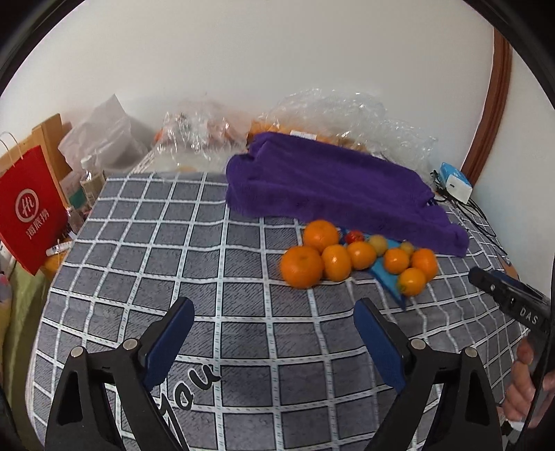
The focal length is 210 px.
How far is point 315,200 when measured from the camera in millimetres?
244

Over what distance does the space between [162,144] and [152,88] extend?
29.3 cm

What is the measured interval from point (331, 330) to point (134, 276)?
0.193 m

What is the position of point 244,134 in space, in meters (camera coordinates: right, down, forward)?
(-0.053, -0.191, 0.347)

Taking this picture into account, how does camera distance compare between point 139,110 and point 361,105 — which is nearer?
point 361,105

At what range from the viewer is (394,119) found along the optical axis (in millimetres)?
408

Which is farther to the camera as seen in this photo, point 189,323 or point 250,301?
point 250,301

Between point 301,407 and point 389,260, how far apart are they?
6.87 inches

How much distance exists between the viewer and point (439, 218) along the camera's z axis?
0.924 feet

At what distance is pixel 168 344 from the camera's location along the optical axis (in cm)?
7.3

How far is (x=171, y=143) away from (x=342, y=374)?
389mm

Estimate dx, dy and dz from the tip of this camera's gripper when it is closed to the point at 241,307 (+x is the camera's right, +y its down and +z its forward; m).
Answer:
(-0.027, 0.022, 0.044)

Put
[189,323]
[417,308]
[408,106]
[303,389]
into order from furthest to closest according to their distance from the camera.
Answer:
[408,106] > [417,308] > [303,389] > [189,323]

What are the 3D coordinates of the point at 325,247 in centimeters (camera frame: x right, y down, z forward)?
(5.2, 0.7, 21.4)

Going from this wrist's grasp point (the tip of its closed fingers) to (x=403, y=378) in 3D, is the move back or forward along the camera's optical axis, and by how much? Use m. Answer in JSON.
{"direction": "back", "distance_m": 0.078}

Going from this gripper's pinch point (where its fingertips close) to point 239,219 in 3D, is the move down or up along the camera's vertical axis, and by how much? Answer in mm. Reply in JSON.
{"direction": "up", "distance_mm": 60}

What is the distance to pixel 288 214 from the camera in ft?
0.845

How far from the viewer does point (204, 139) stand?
1.075 feet

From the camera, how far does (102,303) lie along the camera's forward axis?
0.144m

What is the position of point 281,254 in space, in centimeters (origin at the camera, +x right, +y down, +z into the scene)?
(0.7, 1.4, 22.4)

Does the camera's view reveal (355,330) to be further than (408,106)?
No

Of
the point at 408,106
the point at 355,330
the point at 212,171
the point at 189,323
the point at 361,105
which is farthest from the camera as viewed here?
the point at 408,106

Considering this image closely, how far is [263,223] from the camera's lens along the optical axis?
25.2 cm

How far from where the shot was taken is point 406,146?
0.430 m

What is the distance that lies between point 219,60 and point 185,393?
596 millimetres

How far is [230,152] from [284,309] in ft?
0.887

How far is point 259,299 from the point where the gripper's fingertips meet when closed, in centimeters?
5.6
